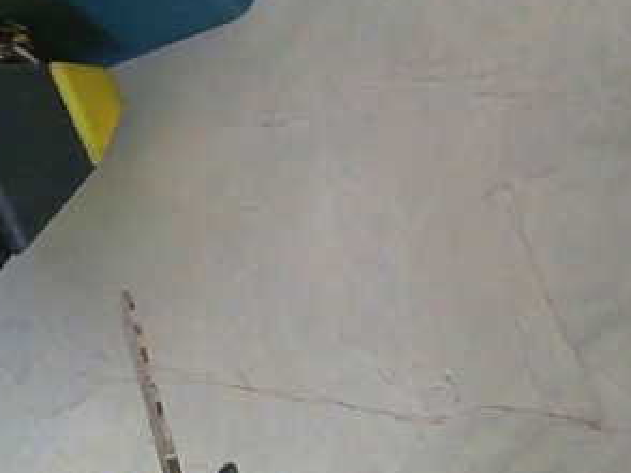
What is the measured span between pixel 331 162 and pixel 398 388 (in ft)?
0.221

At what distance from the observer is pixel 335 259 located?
9.34 inches

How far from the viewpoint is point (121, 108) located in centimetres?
30.5

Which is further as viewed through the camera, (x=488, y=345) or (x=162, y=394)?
(x=162, y=394)

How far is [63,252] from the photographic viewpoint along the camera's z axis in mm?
311

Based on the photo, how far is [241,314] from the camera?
25.2cm

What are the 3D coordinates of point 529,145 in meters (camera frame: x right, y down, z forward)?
(0.051, -0.022, 0.211)

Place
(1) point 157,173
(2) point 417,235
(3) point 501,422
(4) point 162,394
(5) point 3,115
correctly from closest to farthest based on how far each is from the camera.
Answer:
(3) point 501,422 < (2) point 417,235 < (5) point 3,115 < (4) point 162,394 < (1) point 157,173

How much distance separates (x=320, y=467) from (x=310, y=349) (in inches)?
1.24

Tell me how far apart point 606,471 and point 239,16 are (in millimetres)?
177

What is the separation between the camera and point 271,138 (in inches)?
10.25

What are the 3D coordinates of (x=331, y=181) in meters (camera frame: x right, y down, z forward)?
(0.004, -0.016, 0.244)

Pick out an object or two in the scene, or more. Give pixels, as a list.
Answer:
- key (155, 396)

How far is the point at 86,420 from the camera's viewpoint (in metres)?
0.283

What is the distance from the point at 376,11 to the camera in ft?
0.810

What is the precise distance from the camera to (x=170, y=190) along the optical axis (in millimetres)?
283

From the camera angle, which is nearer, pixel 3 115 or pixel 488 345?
pixel 488 345

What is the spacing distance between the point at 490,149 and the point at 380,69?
43 mm
